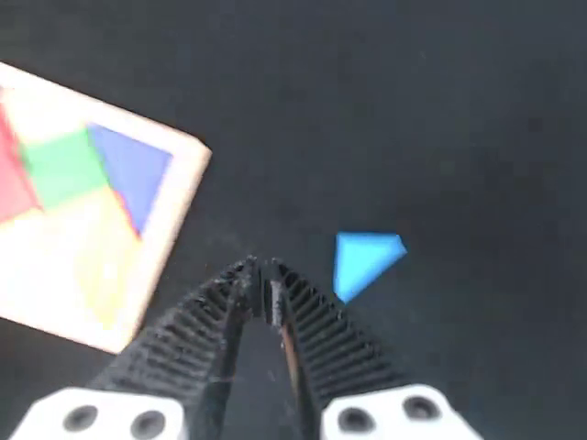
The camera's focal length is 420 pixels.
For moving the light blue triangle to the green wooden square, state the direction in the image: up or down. Up
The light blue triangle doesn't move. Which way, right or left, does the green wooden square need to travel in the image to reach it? Right
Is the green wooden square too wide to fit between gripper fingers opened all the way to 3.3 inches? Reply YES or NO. NO
